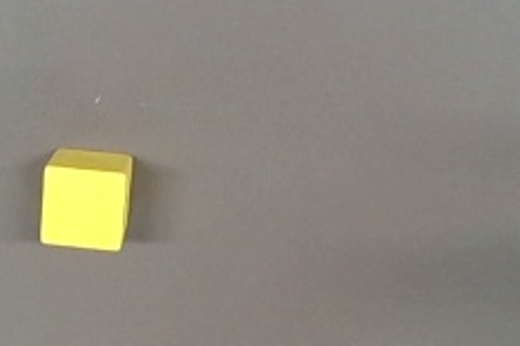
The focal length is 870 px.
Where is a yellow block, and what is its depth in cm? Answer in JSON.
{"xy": [83, 184], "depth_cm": 52.1}
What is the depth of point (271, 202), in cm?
57.1
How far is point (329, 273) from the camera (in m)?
0.582
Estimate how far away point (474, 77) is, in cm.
55.1
